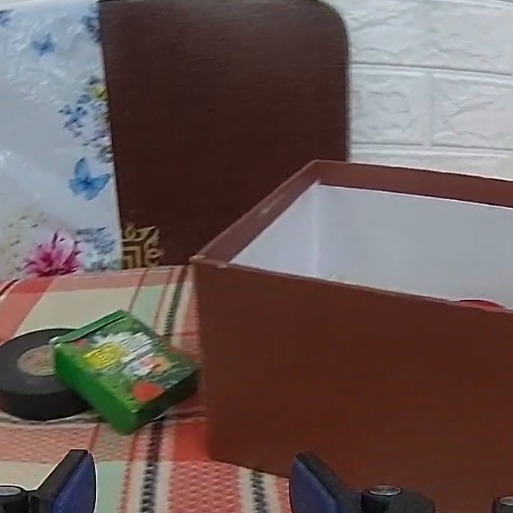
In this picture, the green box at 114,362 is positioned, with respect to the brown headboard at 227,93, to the left.
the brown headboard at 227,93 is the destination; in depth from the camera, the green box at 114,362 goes farther
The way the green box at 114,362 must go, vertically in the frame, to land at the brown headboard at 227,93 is up.
